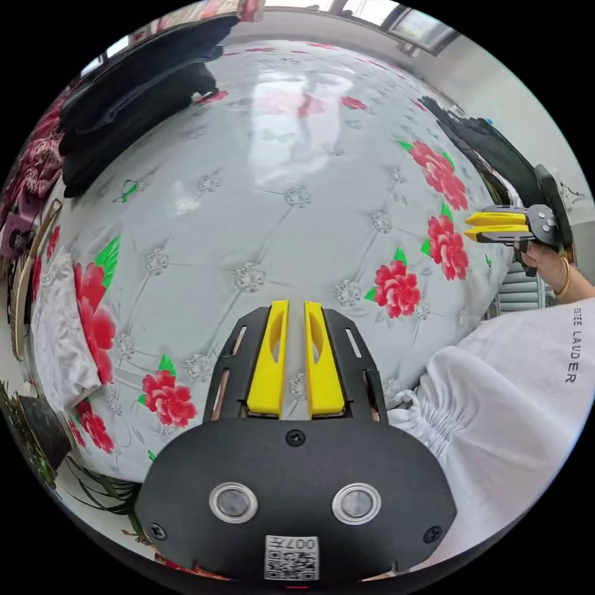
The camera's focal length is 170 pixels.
Input: I'd like the distance from the camera to the spot at pixel column 180, row 385. Roughly is fine. Reply in plain English.
Output: Roughly 19cm from the viewpoint.
Input: Quick one: depth of the spot at pixel column 179, row 295? Roughly is fine. Reply in plain English.
Output: Around 20cm.
Input: What's the spatial distance between the spot at pixel column 179, row 295 and the spot at pixel column 180, row 385? Roughly is fine. Reply in plain English.
Output: Just about 13cm.
Input: what is distance between the spot at pixel column 238, row 308 and the spot at pixel column 201, row 328
Roughly is fine. Reply in plain English.
Output: Roughly 6cm in a straight line.
Input: What's the distance to the spot at pixel column 201, row 328 from the camera position? Roughly is fine. Reply in plain English.
Output: The spot at pixel column 201, row 328 sits about 20cm away.
